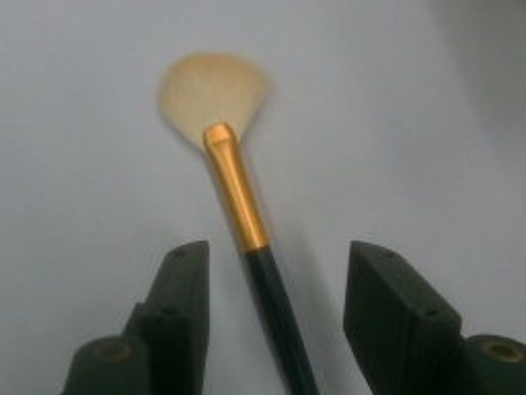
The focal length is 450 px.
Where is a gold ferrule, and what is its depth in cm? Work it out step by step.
Pixel: (220, 142)
Opposite edges: (215, 127), (258, 247)
Size in the image = √((258 - 215)² + (247 - 127)²) = 127 px
True size ≈ 3.5 cm
Distance = focal length · true size / size in the image = 450 · 3.5 / 127 = 12.4 cm
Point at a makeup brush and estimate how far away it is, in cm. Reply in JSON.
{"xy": [214, 85], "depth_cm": 12.4}
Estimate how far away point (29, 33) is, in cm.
13.0
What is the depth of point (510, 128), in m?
0.134
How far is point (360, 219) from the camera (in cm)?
13.2
